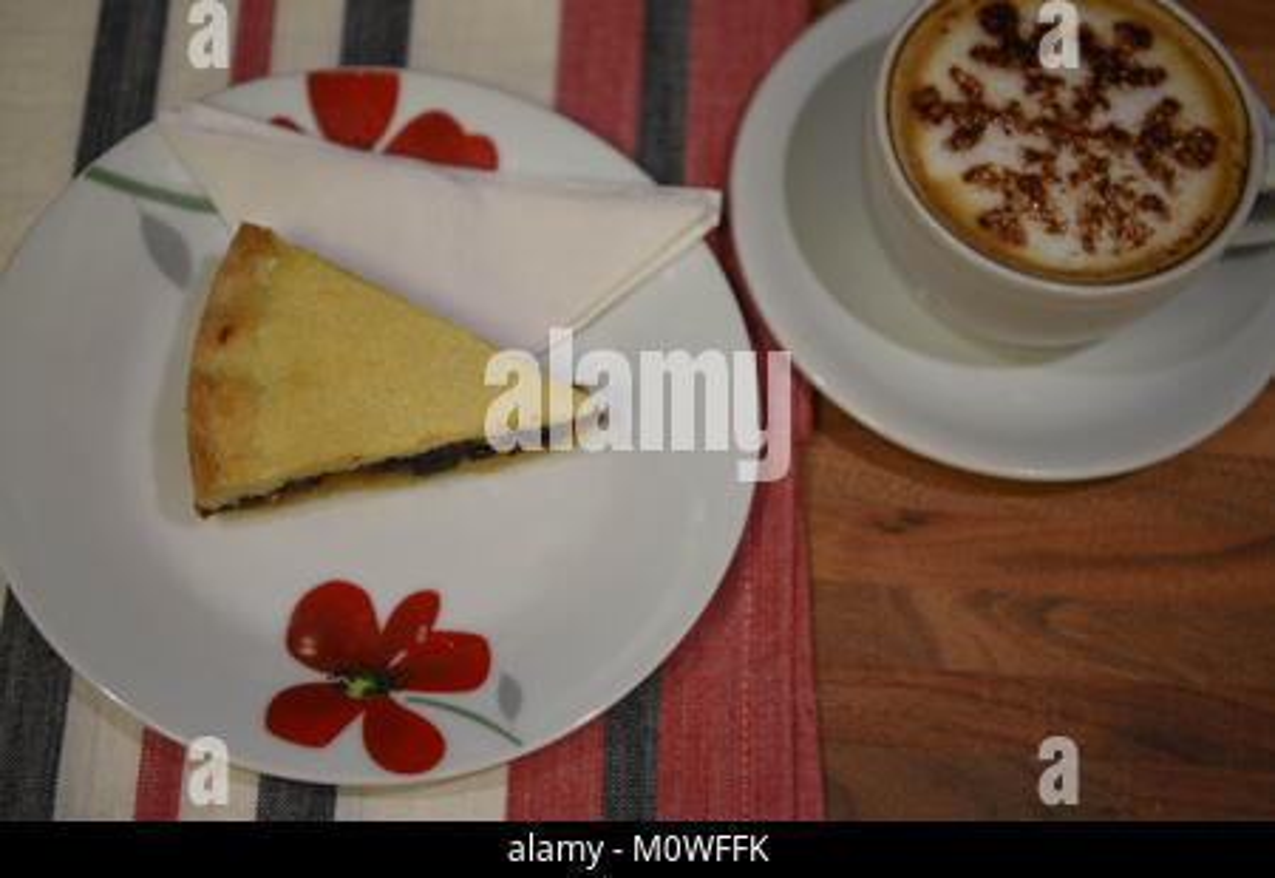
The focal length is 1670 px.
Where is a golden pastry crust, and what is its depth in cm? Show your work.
Location: (324, 380)
Endpoints: (191, 366), (582, 403)
Span in pixels = √((582 − 191)² + (403 − 366)²) = 393 px
True span ≈ 10.4 cm
Distance from the camera = focal length × true span ÷ span in pixels = 1670 × 10.4 ÷ 393 = 44.2 cm
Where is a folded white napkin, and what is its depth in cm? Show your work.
Location: (443, 225)
Endpoints: (160, 128), (664, 264)
Span in pixels = √((664 − 160)² + (264 − 128)²) = 522 px
True span ≈ 14.1 cm
Distance from the camera = focal length × true span ÷ span in pixels = 1670 × 14.1 ÷ 522 = 45.1 cm
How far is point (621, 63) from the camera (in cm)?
49.9
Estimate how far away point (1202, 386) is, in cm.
43.6
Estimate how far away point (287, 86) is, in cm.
46.4
